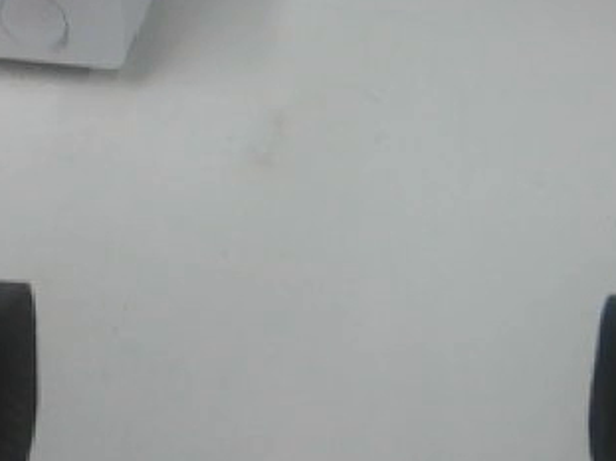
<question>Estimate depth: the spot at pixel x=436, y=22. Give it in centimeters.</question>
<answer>Around 59.4 centimeters.</answer>
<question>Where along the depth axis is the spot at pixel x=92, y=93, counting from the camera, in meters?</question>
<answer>Depth: 0.543 meters.</answer>
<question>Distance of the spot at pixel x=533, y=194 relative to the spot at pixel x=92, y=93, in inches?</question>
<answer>I get 9.6 inches.</answer>
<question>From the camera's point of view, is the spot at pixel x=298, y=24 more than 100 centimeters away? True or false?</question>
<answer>False</answer>
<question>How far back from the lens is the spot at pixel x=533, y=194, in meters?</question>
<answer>Approximately 0.507 meters.</answer>
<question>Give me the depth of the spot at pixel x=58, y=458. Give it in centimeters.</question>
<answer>About 40.7 centimeters from the camera.</answer>
